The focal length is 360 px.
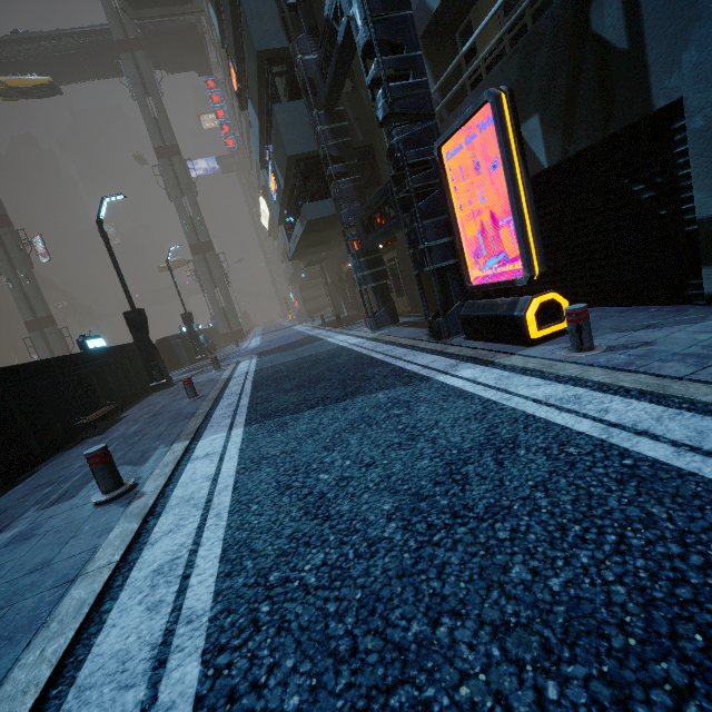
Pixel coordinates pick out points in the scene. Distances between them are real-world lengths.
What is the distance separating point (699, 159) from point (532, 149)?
2.64 meters

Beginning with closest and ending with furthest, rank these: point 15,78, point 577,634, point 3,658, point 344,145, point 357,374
point 577,634 → point 3,658 → point 357,374 → point 344,145 → point 15,78

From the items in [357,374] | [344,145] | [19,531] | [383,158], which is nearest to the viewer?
[19,531]

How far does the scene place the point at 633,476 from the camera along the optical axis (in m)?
2.10

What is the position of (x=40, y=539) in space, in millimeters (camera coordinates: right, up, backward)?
(-3208, -1861, -3621)

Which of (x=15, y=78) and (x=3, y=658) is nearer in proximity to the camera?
(x=3, y=658)

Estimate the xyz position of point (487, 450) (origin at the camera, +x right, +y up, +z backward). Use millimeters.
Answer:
(1051, -749, -2838)

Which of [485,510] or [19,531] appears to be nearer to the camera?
[485,510]

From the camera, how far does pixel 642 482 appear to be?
2039 millimetres

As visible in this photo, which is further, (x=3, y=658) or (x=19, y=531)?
(x=19, y=531)

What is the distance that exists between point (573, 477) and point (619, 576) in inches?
29.6

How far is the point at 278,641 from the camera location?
5.64 feet

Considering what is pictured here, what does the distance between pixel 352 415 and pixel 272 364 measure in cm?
733

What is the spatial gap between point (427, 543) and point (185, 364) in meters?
21.6

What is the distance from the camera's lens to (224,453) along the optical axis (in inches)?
179

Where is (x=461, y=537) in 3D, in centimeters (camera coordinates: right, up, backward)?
(60, -103, -202)

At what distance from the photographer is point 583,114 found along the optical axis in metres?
5.23

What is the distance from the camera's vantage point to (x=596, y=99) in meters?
5.00

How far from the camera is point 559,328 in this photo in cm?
501

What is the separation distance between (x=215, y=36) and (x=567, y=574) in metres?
50.1

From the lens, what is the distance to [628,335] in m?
4.34

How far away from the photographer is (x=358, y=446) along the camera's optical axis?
358cm

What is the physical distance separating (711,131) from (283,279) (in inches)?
3087
